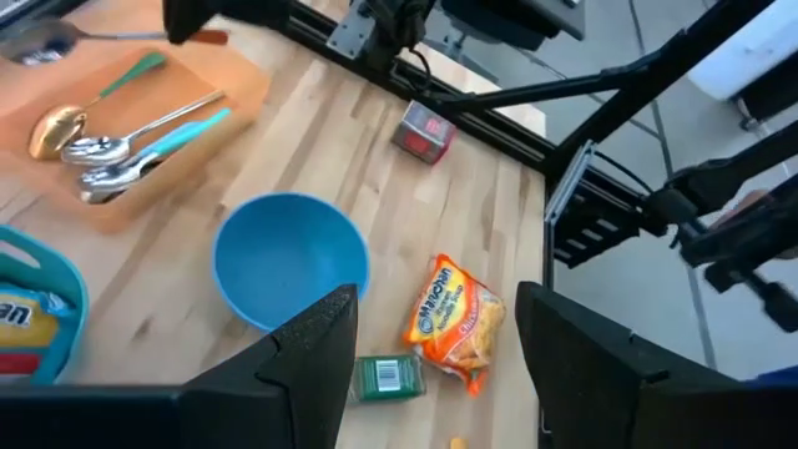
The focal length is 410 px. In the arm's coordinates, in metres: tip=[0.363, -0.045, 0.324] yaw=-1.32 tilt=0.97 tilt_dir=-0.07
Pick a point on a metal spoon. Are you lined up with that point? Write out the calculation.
Metal spoon: pixel (95, 151)
Going straight down, the gripper lands at: (265, 423)
Gap right in the image ≈ -0.212 m
Gap up in the image ≈ 0.239 m
Image right, in the arm's axes = (cos(yaw), sin(yaw)) = (cos(-1.32), sin(-1.32)) = (0.248, -0.969)
Image up, in the arm's axes = (-sin(yaw), cos(yaw)) = (0.969, 0.248)
Move = gap right × image right + gap up × image up = -0.212 × (0.248, -0.969) + 0.239 × (0.969, 0.248) = (0.179, 0.265) m
Target = tip + move = (0.363, -0.045) + (0.179, 0.265) = (0.542, 0.220) m
Distance to move = √(0.179² + 0.265²) = 0.320 m
Lined up (within 0.02 m)? 0.320 ≥ 0.02, so no
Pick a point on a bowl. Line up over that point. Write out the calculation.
Bowl: pixel (289, 245)
Going straight down, the gripper lands at: (265, 423)
Gap right in the image ≈ -0.006 m (as if seen from straight overhead; perspective puts the point's pixel right of the landing spot)
Gap up in the image ≈ 0.180 m
Image right, in the arm's axes = (cos(yaw), sin(yaw)) = (cos(-1.32), sin(-1.32)) = (0.248, -0.969)
Image up, in the arm's axes = (-sin(yaw), cos(yaw)) = (0.969, 0.248)
Move = gap right × image right + gap up × image up = -0.006 × (0.248, -0.969) + 0.180 × (0.969, 0.248) = (0.173, 0.050) m
Target = tip + move = (0.363, -0.045) + (0.173, 0.050) = (0.536, 0.005) m
Distance to move = √(0.173² + 0.050²) = 0.180 m
Lined up before moving (within 0.02 m)? 0.180 ≥ 0.02, so no
